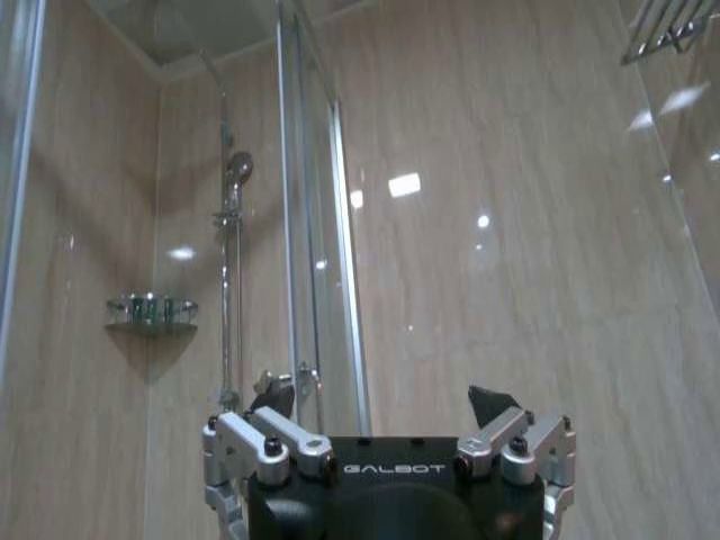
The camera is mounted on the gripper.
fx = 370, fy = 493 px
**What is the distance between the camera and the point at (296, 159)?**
Roughly 96.3 centimetres.

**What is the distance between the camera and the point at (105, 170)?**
Roughly 133.0 centimetres.

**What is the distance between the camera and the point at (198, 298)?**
Roughly 140.9 centimetres.

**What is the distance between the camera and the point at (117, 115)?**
Roughly 142.6 centimetres.

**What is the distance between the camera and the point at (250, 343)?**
Roughly 132.8 centimetres.

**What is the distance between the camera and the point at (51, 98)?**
Roughly 117.9 centimetres.

